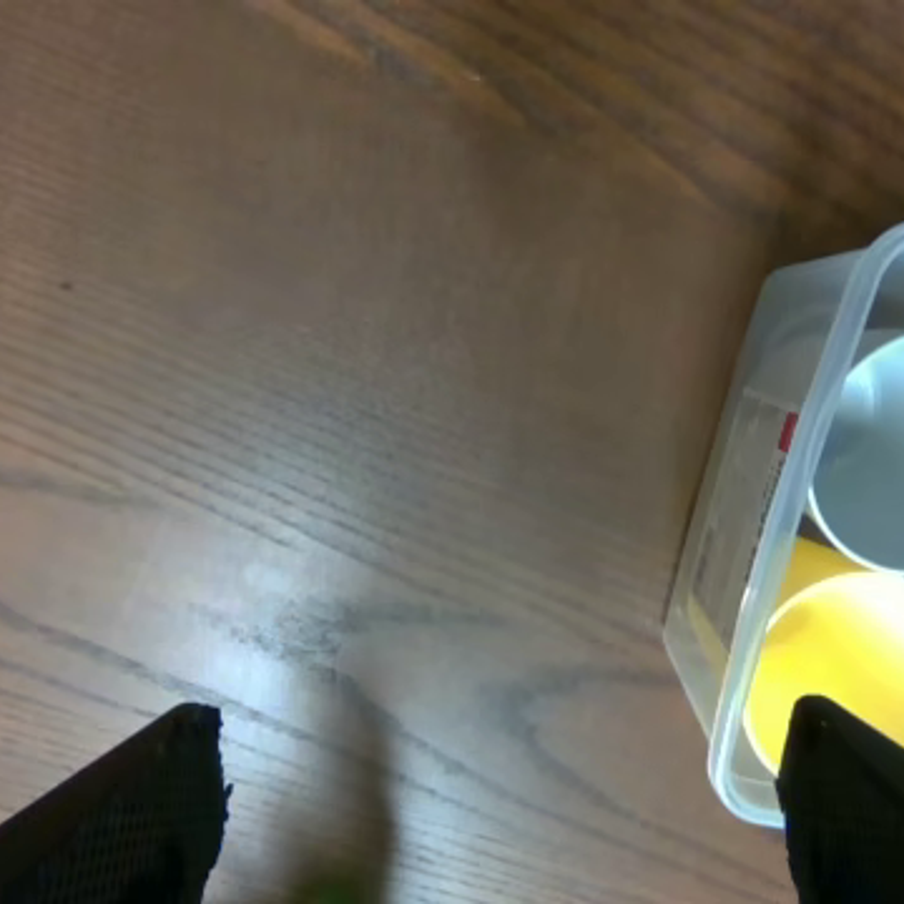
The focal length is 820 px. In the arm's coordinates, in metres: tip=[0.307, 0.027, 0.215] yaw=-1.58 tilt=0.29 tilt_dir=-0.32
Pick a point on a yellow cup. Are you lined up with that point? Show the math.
Yellow cup: at (867, 649)
Where the gripper would land: (433, 433)
Gap right in the picture ~ 0.149 m
Gap up in the picture ~ -0.066 m
Picture right, in the arm's axes = (cos(yaw), sin(yaw)) = (cos(-1.58), sin(-1.58)) = (-0.009, -1.000)
Picture up, in the arm's axes = (-sin(yaw), cos(yaw)) = (1.000, -0.009)
Move = gap right * picture right + gap up * picture up = 0.149 * (-0.009, -1.000) + (-0.066) * (1.000, -0.009) = (-0.067, -0.148) m
New position = tip + move = (0.307, 0.027) + (-0.067, -0.148) = (0.240, -0.121) m
Length of the move = sqrt((-0.067)**2 + (-0.148)**2) = 0.162 m
Lined up (within 0.02 m)? 0.162 >= 0.02, so no
